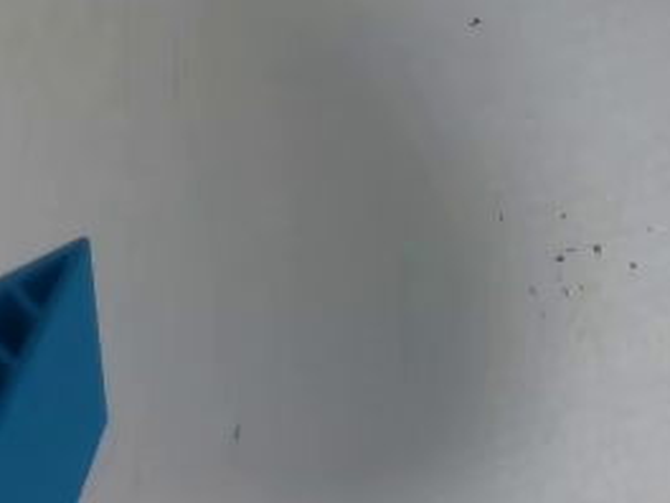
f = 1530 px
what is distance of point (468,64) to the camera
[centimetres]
35.8 centimetres

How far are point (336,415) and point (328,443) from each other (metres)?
0.009 metres

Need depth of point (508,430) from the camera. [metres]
0.400 metres

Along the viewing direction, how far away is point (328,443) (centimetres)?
40.3 centimetres

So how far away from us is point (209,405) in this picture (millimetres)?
399 millimetres

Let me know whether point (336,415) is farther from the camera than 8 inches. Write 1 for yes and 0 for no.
1

